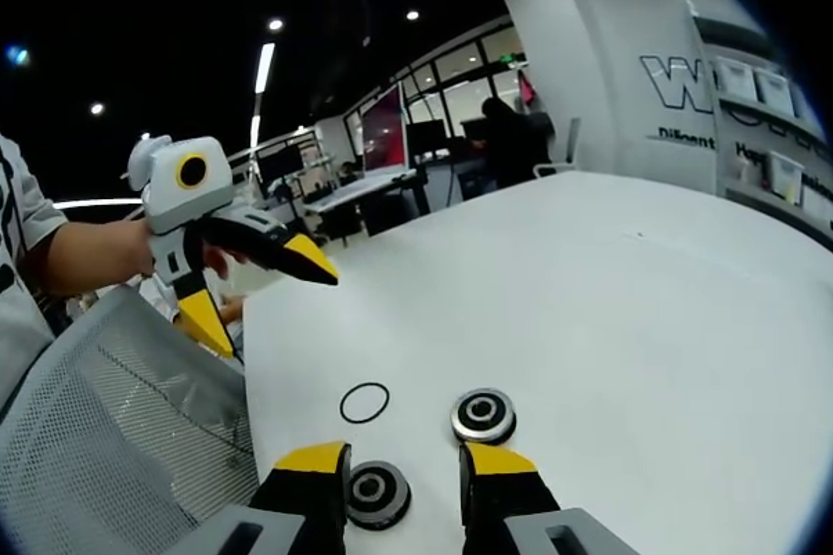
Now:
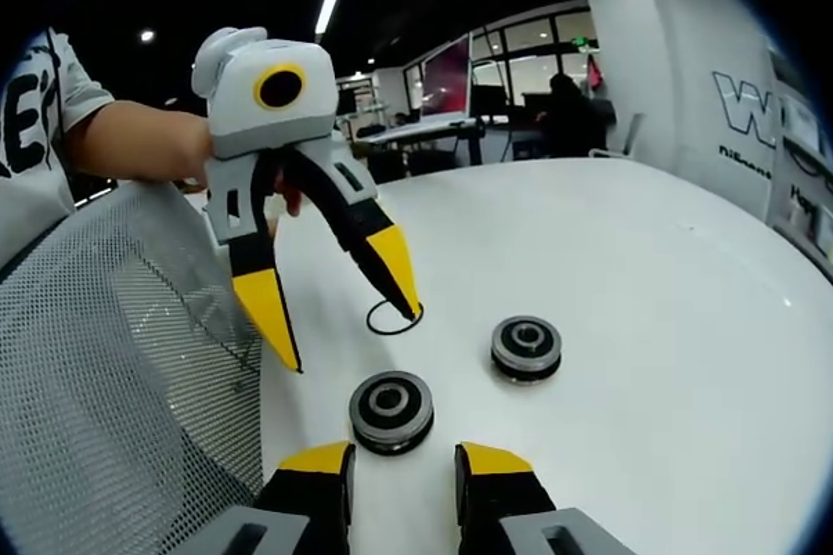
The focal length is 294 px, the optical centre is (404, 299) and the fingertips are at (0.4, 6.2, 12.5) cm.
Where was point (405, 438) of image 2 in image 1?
[387, 517]
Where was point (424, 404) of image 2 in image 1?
[399, 486]
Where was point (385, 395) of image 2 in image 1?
[365, 484]
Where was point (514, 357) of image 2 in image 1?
[471, 432]
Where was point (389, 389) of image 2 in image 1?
[368, 479]
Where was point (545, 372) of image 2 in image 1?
[503, 438]
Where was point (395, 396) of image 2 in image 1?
[373, 485]
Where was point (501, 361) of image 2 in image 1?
[461, 437]
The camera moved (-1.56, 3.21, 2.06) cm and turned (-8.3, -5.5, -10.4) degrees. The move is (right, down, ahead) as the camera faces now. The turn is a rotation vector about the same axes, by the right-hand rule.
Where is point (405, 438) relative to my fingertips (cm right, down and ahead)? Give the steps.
In image 1: (387, 517)
Lens distortion: too large to triangulate
Depth by eye ≈ 12.0 cm
Right of the camera ≈ 0.0 cm
Down from the camera ≈ 6.2 cm
From the fingertips = (right, down, depth) − fingertips = (0.0, 6.2, 12.0) − (0.4, 6.2, 12.5) = (-0.4, 0.0, -0.5) cm
Between the fingers? yes
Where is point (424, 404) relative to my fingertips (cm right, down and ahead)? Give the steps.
In image 1: (399, 486)
Lens distortion: too large to triangulate
Depth by eye ≈ 13.3 cm
Right of the camera ≈ 0.9 cm
Down from the camera ≈ 5.0 cm
From the fingertips = (right, down, depth) − fingertips = (0.9, 5.0, 13.3) − (0.4, 6.2, 12.5) = (0.5, -1.2, 0.8) cm
Between the fingers? maybe
